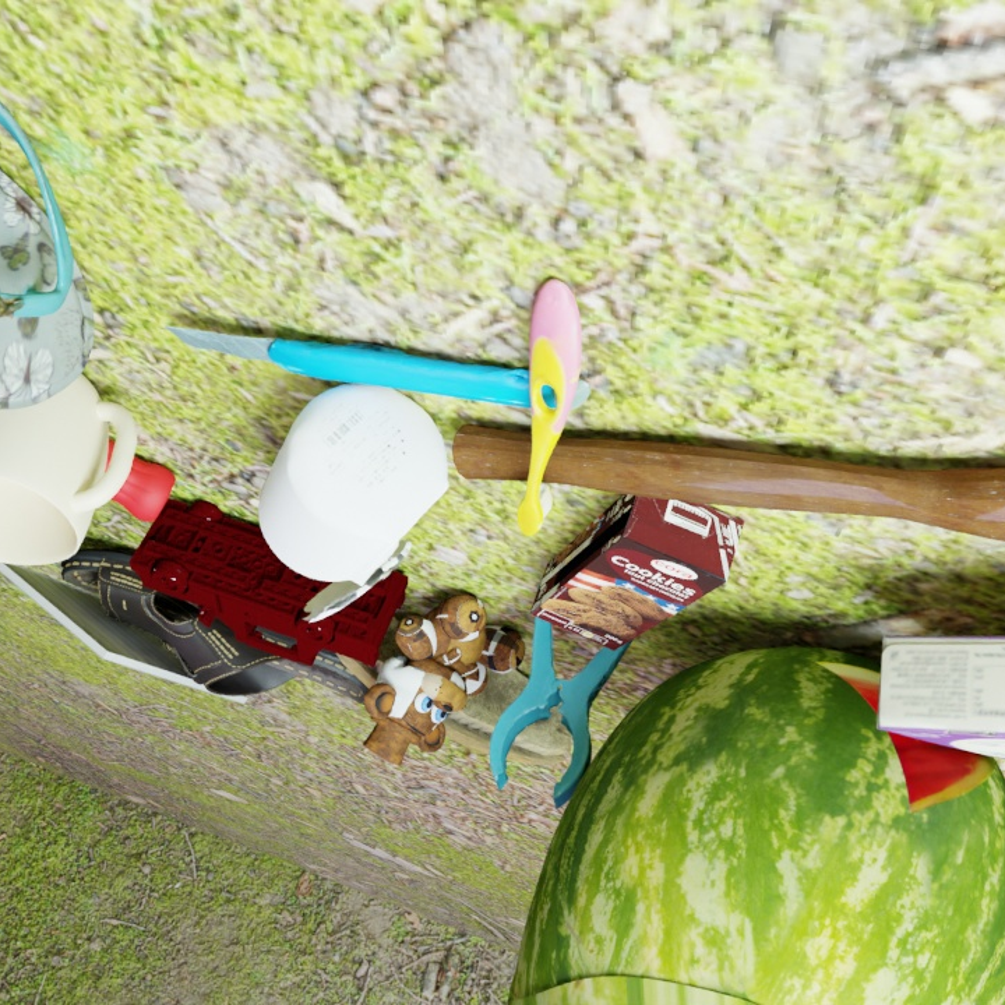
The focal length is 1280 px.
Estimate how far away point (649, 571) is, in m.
0.625
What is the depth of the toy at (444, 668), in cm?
81.8
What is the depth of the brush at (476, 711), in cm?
89.2
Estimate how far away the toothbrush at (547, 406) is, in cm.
51.9
